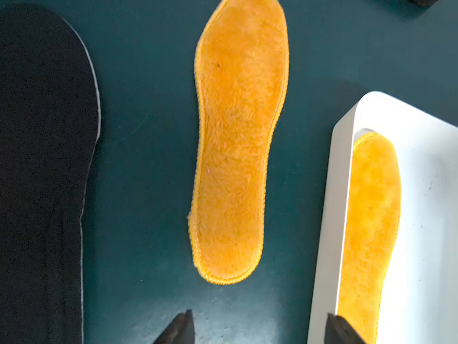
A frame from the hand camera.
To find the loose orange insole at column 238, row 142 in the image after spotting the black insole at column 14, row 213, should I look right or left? right
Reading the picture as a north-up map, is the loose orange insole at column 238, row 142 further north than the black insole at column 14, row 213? yes
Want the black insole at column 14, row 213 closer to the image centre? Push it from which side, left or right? left
